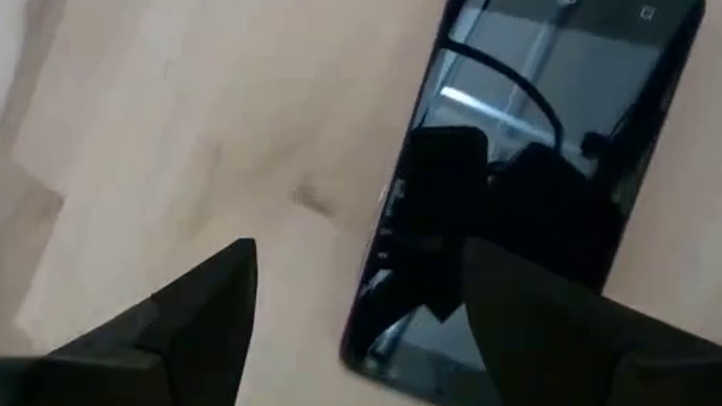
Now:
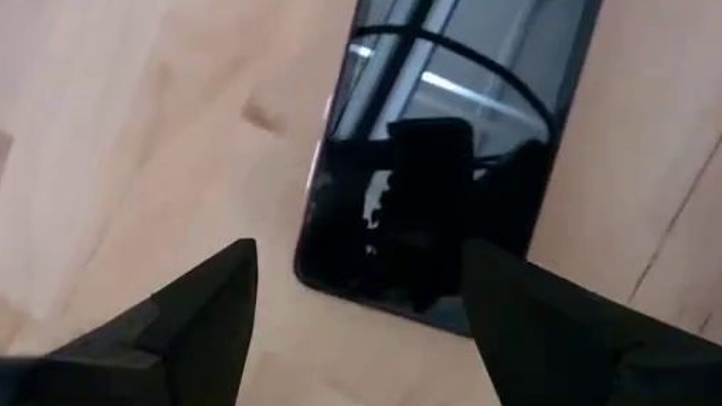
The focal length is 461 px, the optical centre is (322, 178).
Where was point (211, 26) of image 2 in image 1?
[266, 105]
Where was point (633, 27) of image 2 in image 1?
[700, 139]
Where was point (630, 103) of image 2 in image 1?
[693, 216]
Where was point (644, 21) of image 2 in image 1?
[713, 134]
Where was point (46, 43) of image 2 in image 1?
[101, 109]
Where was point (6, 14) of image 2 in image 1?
[64, 78]
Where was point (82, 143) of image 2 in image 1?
[132, 210]
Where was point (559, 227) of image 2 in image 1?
hidden
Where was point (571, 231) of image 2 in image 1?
hidden
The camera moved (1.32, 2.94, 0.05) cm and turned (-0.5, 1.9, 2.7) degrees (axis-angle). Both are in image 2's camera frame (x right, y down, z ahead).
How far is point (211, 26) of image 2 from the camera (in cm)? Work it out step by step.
Match in image 1: (266, 105)
Lens distortion: small
Corrected for the turn = (266, 105) rotated by (0.5, -1.9, -2.7) degrees = (247, 104)
Parallax in y = 104 - 26 = 78 px
Pixels from centre = 104 - 178 = -74 px
Depth = (focal length · move down - pixels from centre · move ahead) / parallax = (461 · 2.94 - (-74) · 0.05) / 78 = (1355.34 - (-3.7)) / 78 = 1359.04 / 78 = 17.4 cm
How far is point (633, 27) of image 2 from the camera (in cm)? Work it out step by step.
Match in image 1: (700, 139)
Lens distortion: small
Corrected for the turn = (700, 139) rotated by (0.5, -1.9, -2.7) degrees = (673, 119)
Parallax in y = 119 - 27 = 92 px
Pixels from centre = 119 - 178 = -59 px
Depth = (focal length · move down - pixels from centre · move ahead) / parallax = (461 · 2.94 - (-59) · 0.05) / 92 = (1355.34 - (-2.95)) / 92 = 1358.29 / 92 = 14.8 cm
